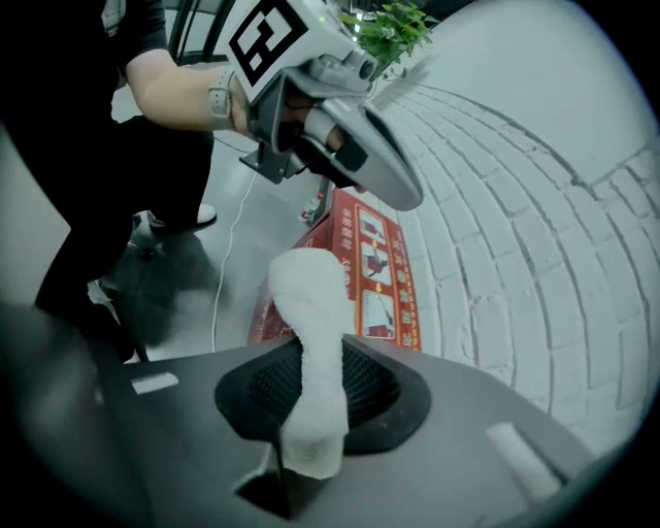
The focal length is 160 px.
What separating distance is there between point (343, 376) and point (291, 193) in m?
1.086

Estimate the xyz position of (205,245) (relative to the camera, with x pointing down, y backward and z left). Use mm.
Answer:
(-54, -580, 546)

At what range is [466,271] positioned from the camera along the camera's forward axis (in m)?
0.245

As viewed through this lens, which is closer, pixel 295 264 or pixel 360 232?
pixel 295 264

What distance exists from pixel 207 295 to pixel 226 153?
92.0cm

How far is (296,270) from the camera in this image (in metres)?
0.107

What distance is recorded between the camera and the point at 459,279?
0.829 feet

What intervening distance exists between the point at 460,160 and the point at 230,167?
112.7 centimetres

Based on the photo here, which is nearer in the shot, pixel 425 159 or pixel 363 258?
pixel 363 258

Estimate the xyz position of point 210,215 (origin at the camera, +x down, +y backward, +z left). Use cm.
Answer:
(-19.8, -59.8, 54.3)

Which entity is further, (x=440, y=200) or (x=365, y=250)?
(x=440, y=200)

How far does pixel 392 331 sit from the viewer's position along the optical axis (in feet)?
0.647

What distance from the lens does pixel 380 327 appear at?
0.619 ft

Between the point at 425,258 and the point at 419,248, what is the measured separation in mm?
35

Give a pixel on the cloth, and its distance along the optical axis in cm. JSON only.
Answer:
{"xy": [308, 331], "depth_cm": 9.4}

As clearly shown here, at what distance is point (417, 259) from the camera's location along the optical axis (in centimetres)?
35.3

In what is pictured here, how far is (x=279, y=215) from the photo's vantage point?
881 mm

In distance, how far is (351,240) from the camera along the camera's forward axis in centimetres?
23.0
